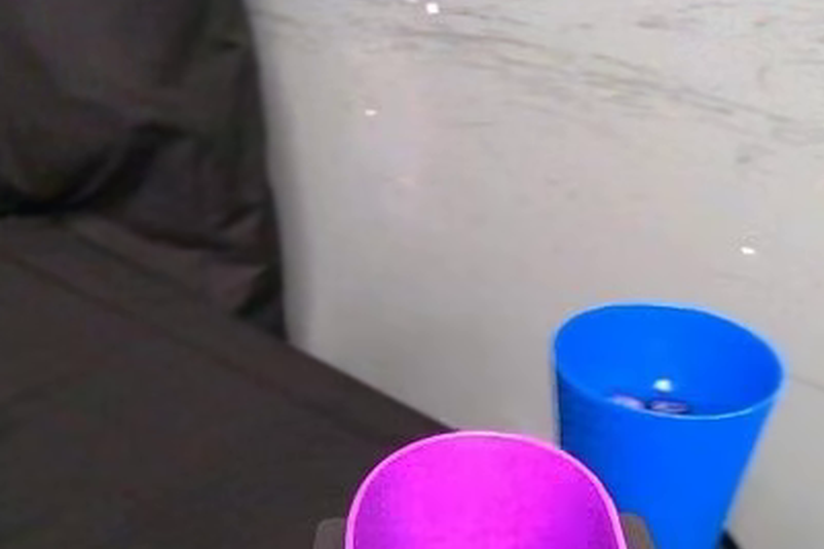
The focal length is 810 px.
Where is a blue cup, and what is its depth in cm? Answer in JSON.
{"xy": [666, 389], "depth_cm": 25.9}
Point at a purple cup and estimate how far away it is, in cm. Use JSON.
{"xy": [485, 537], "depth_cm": 17.0}
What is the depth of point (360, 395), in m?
0.51
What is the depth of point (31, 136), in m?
0.70
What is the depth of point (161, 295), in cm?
62.6
